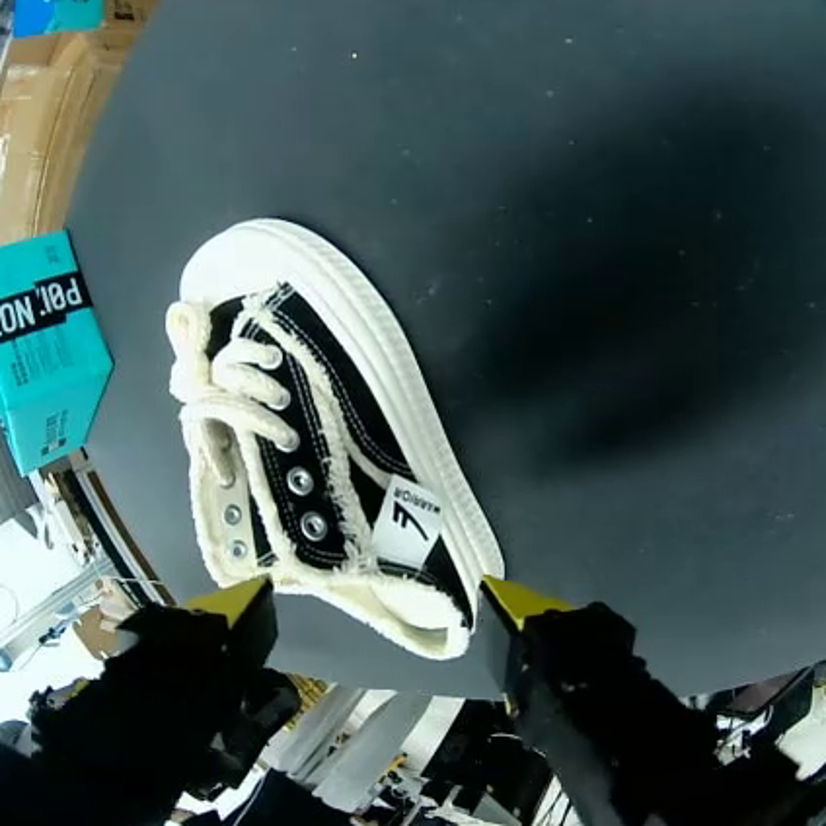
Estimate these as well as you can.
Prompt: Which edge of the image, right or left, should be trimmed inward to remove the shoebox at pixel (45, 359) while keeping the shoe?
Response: left

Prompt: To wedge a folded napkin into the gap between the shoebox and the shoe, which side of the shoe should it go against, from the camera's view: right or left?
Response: left

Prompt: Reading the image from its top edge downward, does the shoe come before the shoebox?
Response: no

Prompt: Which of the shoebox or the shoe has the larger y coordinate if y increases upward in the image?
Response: the shoebox

